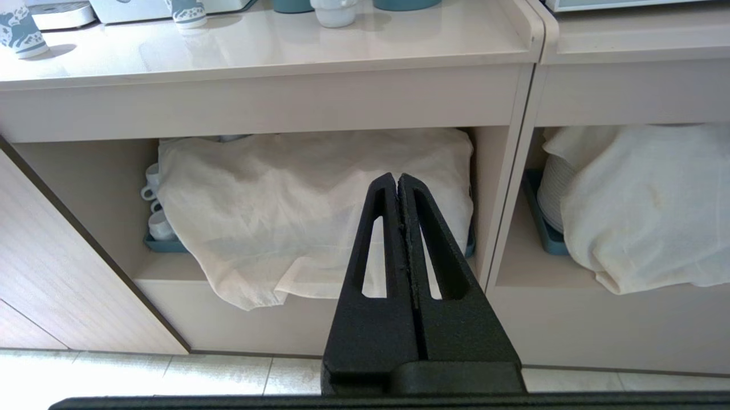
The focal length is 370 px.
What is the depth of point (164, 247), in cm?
91.7
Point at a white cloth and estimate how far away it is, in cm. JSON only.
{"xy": [262, 194], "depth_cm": 79.4}
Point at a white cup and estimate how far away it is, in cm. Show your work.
Location: (161, 229)
Endpoints: (152, 214), (166, 240)
Apparent size = sqrt((166 - 152)^2 + (240 - 214)^2) = 30 px
Actual size: about 7.3 cm
Depth = focal length * actual size / apparent size = 370 * 7.3 / 30 = 90.0 cm
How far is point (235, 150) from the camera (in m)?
0.860
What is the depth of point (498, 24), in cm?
50.9
